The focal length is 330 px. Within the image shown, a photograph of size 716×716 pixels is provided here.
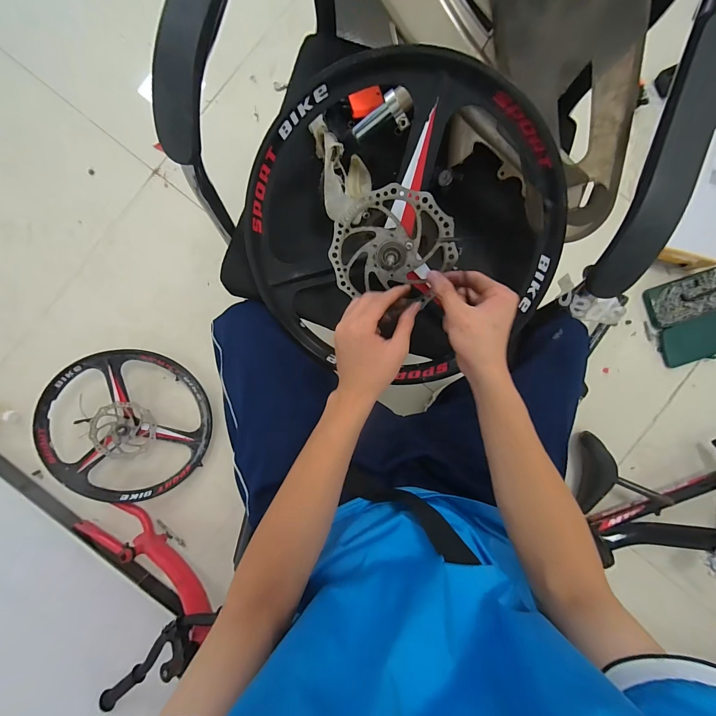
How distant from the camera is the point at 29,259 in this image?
0.955 metres

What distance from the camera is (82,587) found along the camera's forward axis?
0.773m

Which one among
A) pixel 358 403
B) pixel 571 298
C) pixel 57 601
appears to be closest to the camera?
pixel 358 403

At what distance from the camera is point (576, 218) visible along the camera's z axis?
0.445 m

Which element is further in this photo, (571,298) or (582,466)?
(582,466)

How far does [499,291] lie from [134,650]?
1196 millimetres

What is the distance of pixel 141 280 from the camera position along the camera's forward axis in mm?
912

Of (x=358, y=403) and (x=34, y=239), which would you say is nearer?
(x=358, y=403)

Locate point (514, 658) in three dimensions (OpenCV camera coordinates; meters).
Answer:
(0.112, 0.215, 0.236)

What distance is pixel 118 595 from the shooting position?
850 millimetres

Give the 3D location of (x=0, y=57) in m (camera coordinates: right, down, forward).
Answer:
(-1.055, -0.887, 0.976)

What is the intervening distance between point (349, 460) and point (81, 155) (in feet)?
4.048

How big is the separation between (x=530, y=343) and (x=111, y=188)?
1.215 metres

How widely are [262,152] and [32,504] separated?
3.775 feet

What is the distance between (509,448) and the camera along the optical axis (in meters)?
0.349

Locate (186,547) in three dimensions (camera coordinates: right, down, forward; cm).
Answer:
(-49.8, 55.1, 96.1)

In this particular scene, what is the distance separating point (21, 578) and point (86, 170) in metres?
1.051

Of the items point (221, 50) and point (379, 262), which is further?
point (221, 50)

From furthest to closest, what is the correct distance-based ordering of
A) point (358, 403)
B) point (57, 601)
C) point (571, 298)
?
point (57, 601), point (571, 298), point (358, 403)

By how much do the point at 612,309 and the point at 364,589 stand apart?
0.420m

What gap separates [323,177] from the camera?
1.427 ft

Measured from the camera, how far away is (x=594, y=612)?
28.9 cm

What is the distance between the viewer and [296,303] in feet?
1.675
